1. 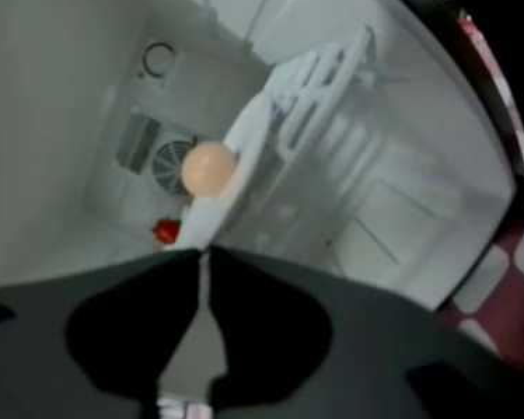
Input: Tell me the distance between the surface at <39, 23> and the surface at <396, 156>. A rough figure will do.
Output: about 0.40 metres
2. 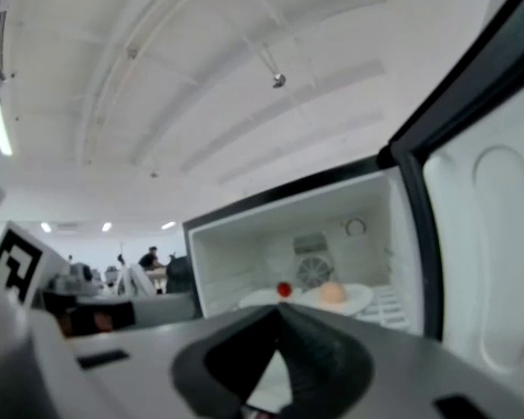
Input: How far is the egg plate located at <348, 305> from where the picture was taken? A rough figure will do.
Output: about 0.25 metres
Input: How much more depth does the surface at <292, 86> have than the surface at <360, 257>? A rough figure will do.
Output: about 2.01 metres
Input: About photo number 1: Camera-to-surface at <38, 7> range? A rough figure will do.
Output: about 0.04 metres
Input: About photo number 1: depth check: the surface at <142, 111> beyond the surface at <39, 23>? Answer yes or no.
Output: yes
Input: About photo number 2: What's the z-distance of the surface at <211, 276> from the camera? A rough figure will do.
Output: about 0.34 metres
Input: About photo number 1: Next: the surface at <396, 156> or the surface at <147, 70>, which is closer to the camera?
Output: the surface at <147, 70>
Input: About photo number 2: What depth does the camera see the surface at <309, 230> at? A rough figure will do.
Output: about 0.40 metres
